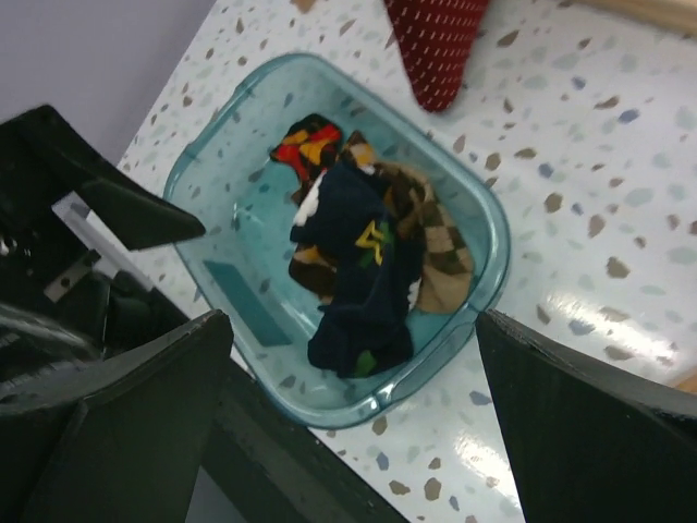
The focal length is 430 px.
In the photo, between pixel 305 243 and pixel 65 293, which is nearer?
pixel 65 293

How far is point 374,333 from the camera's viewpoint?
36.5 cm

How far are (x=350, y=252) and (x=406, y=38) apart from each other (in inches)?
7.57

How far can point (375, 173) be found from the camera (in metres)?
0.367

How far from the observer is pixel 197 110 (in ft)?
2.070

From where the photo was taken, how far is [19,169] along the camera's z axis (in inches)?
9.66

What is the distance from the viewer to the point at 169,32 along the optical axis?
2.237 ft

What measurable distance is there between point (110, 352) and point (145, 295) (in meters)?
0.103

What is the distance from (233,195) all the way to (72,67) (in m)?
0.325

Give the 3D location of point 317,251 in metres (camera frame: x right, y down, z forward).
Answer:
(-0.039, -0.017, 0.418)

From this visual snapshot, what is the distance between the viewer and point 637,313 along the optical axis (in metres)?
0.338

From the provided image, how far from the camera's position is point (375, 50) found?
515 mm

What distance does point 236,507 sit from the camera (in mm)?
438

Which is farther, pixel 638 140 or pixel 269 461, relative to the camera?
pixel 269 461

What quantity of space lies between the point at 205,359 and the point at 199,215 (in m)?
0.476

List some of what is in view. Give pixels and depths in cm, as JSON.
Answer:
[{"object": "socks", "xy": [359, 251], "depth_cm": 36.9}]

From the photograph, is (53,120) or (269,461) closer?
(53,120)

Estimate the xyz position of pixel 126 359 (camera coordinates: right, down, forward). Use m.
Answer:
(-0.053, 0.021, 0.098)
